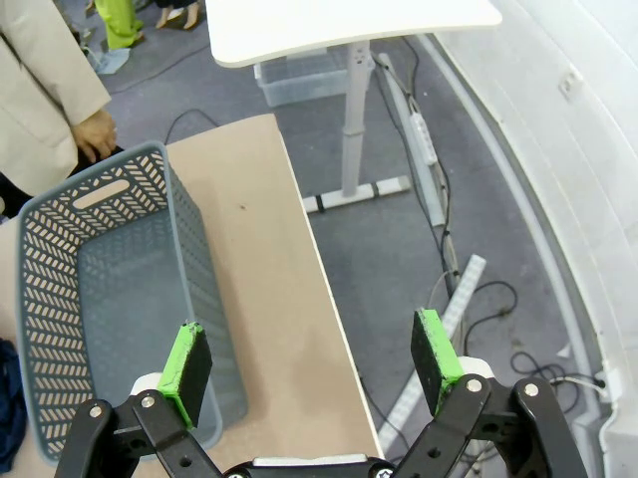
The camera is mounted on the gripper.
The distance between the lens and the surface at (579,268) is 1.1 m.
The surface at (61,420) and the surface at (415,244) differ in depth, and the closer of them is the surface at (61,420).
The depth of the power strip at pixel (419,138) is 1.5 m.
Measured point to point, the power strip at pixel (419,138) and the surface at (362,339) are 0.9 m apart.
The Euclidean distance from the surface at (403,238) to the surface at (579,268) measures 0.7 m.
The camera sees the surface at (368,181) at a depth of 1.5 m.
